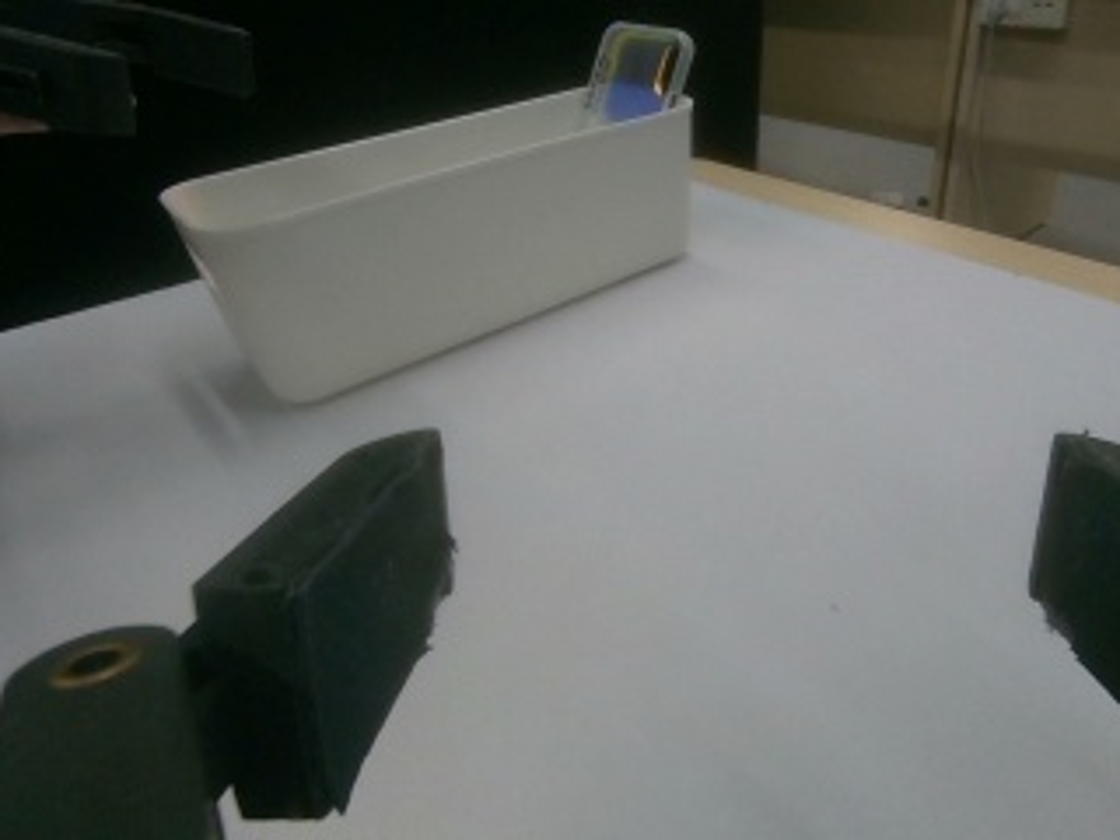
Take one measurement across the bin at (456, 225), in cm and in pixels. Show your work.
True size ≈ 26.5 cm
Edges: (217, 303), (690, 129)
Apparent size = √((690 − 217)² + (303 − 129)²) = 504 px
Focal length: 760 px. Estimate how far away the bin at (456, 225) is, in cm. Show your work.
Distance = focal length × true size ÷ apparent size = 760 × 26.5 ÷ 504 = 40.0 cm
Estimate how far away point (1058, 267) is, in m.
0.49
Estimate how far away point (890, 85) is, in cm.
175.0
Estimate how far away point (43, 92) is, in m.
0.23
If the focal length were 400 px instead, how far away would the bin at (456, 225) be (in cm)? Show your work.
Distance = focal length × true size ÷ apparent size = 400 × 26.5 ÷ 504 = 21.0 cm
